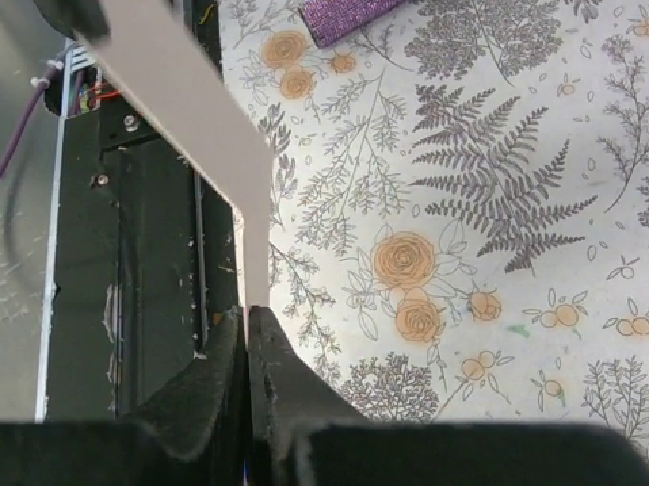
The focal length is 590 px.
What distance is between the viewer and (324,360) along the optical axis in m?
0.37

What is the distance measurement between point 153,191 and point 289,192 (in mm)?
114

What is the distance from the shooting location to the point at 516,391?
13.41 inches

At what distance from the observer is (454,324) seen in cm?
36.4

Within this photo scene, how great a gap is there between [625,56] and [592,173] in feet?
0.30

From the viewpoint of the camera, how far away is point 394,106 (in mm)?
437

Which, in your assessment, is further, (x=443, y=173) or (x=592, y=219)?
(x=443, y=173)

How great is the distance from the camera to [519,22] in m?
0.44

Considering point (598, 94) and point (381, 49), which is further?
point (381, 49)

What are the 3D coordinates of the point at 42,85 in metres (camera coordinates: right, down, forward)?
(-0.271, -0.152, 0.535)

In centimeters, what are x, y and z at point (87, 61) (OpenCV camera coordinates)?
(-23.0, -17.6, 54.4)

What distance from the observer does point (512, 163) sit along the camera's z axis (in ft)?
1.30

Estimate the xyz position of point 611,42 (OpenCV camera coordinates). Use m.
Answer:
(0.191, -0.135, 0.418)

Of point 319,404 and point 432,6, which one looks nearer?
point 319,404

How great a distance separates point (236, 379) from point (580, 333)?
0.30 metres

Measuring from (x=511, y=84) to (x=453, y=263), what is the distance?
0.14 meters

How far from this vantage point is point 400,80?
44.6 cm

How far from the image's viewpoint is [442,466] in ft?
0.11

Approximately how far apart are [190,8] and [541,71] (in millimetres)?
312

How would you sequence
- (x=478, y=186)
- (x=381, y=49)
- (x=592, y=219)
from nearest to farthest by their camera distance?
(x=592, y=219) → (x=478, y=186) → (x=381, y=49)

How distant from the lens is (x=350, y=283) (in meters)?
0.39

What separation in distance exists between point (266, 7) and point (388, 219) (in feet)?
0.79

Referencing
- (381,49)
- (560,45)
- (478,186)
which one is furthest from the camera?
(381,49)
